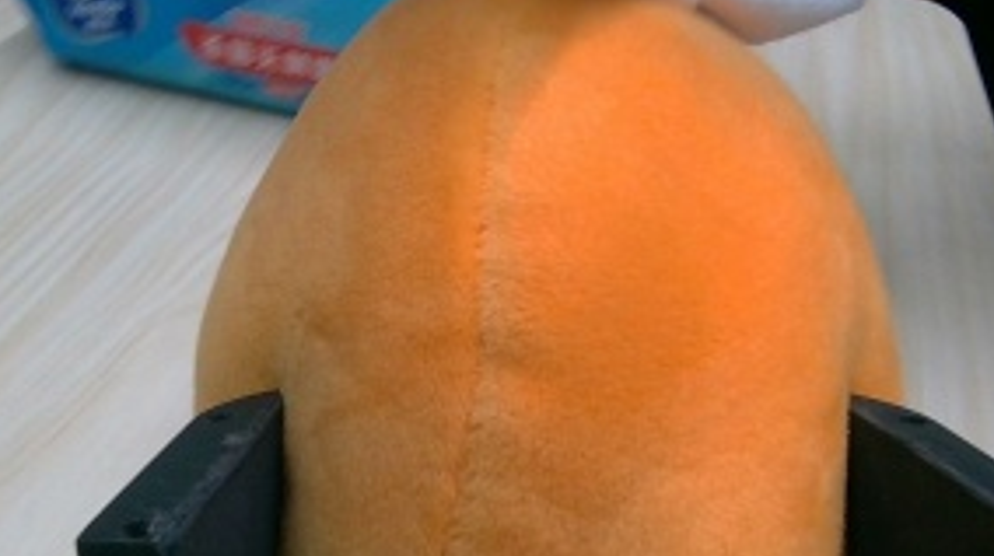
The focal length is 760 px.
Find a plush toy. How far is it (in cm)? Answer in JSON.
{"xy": [551, 309], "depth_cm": 7.2}
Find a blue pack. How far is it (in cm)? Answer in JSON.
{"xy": [232, 33], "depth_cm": 24.7}
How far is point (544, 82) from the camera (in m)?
0.078
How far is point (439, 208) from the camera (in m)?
0.075
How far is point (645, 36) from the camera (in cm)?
8.2
